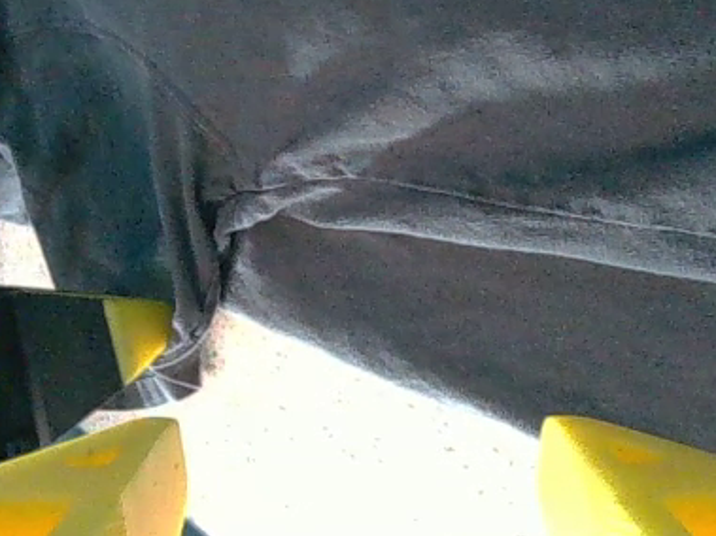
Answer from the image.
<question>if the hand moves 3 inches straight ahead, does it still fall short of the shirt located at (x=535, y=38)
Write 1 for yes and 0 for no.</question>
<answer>1</answer>
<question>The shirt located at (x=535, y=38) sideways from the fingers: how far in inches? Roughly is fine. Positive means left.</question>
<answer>-2</answer>
